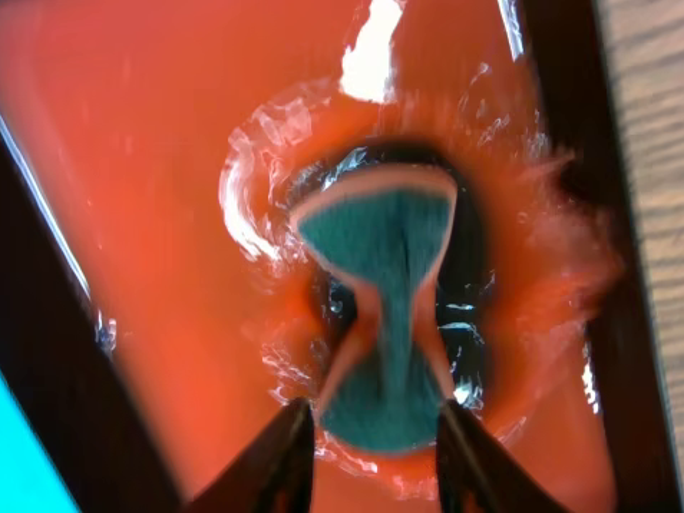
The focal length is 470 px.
Q1. how far in front of the tool tip is the sponge, along the approach
(in centimetres) Format: JSON
A1. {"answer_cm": 4.4}

Q2. Do the fingers need to come up or go down in the wrist cam's view to aim at the sponge? Format: JSON
A2. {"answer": "up"}

